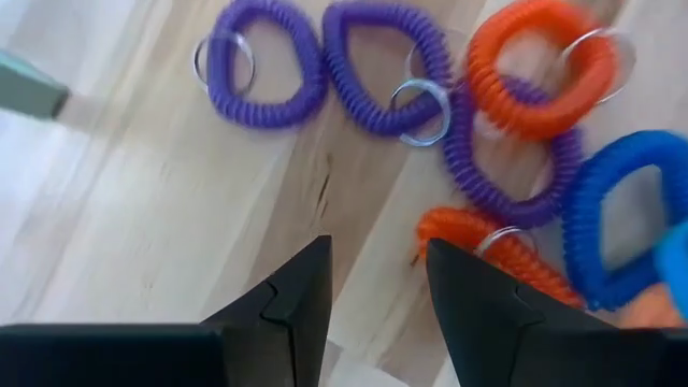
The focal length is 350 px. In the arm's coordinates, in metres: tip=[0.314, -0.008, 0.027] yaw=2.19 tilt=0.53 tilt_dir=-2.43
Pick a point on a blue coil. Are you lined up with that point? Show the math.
Blue coil: pixel (656, 148)
Spot straight below the gripper: (376, 257)
Error right in the image ≈ 0.085 m
Error up in the image ≈ 0.031 m
Image right, in the arm's axes = (cos(yaw), sin(yaw)) = (cos(2.19), sin(2.19)) = (-0.580, 0.814)
Image up, in the arm's axes = (-sin(yaw), cos(yaw)) = (-0.814, -0.580)
Move = error right · image right + error up · image up = 0.085 · (-0.580, 0.814) + 0.031 · (-0.814, -0.580) = (-0.075, 0.051) m
New position = tip + move = (0.314, -0.008) + (-0.075, 0.051) = (0.239, 0.043) m
Distance to move = √((-0.075)² + 0.051²) = 0.091 m
Lined up (within 0.02 m)? 0.091 ≥ 0.02, so no
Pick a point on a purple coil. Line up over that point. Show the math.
Purple coil: pixel (266, 116)
Spot straight below the gripper: (376, 257)
Error right in the image ≈ -0.040 m
Error up in the image ≈ 0.051 m
Image right, in the arm's axes = (cos(yaw), sin(yaw)) = (cos(2.19), sin(2.19)) = (-0.580, 0.814)
Image up, in the arm's axes = (-sin(yaw), cos(yaw)) = (-0.814, -0.580)
Move = error right · image right + error up · image up = -0.040 · (-0.580, 0.814) + 0.051 · (-0.814, -0.580) = (-0.018, -0.062) m
New position = tip + move = (0.314, -0.008) + (-0.018, -0.062) = (0.296, -0.070) m
Distance to move = √((-0.018)² + (-0.062)²) = 0.065 m
Lined up before the move (within 0.02 m)? 0.065 ≥ 0.02, so no
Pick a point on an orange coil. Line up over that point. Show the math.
Orange coil: pixel (541, 122)
Spot straight below the gripper: (376, 257)
Error right in the image ≈ 0.051 m
Error up in the image ≈ 0.040 m
Image right, in the arm's axes = (cos(yaw), sin(yaw)) = (cos(2.19), sin(2.19)) = (-0.580, 0.814)
Image up, in the arm's axes = (-sin(yaw), cos(yaw)) = (-0.814, -0.580)
Move = error right · image right + error up · image up = 0.051 · (-0.580, 0.814) + 0.040 · (-0.814, -0.580) = (-0.062, 0.018) m
New position = tip + move = (0.314, -0.008) + (-0.062, 0.018) = (0.252, 0.010) m
Distance to move = √((-0.062)² + 0.018²) = 0.065 m
Lined up before the move (within 0.02 m)? 0.065 ≥ 0.02, so no
